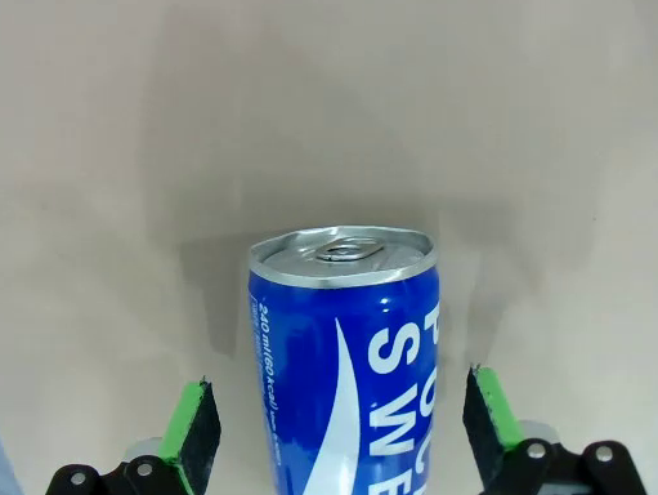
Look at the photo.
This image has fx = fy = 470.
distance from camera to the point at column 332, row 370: 10.1 cm.
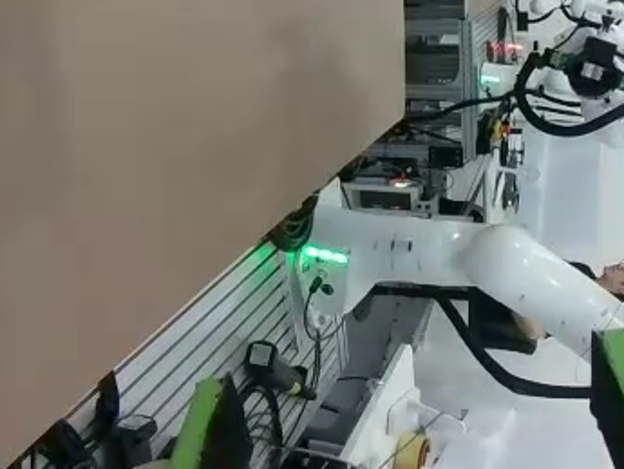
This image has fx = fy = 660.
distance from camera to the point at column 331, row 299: 113.1 cm.
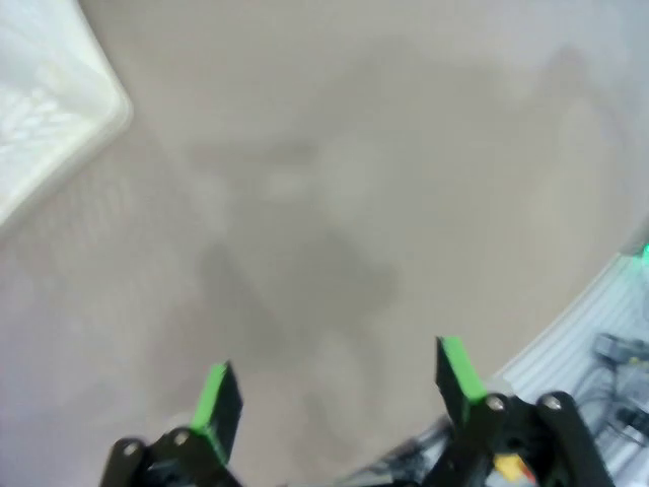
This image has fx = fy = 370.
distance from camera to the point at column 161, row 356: 21.5 cm.
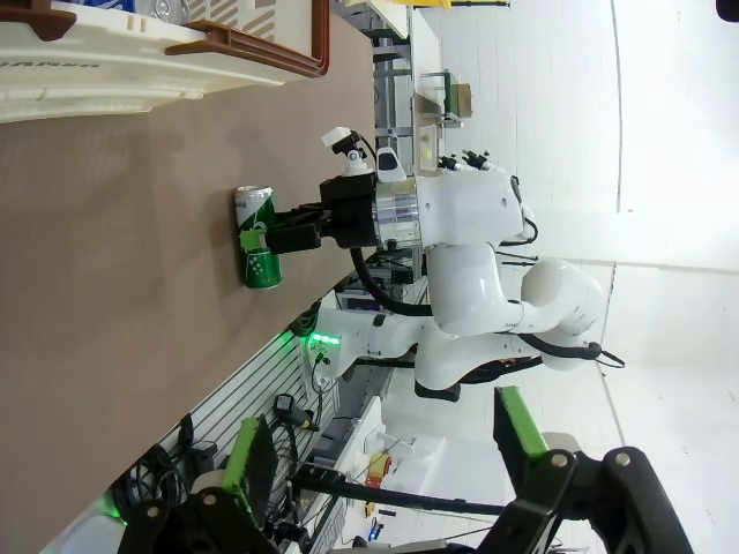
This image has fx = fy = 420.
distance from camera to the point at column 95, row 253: 34.0 cm.
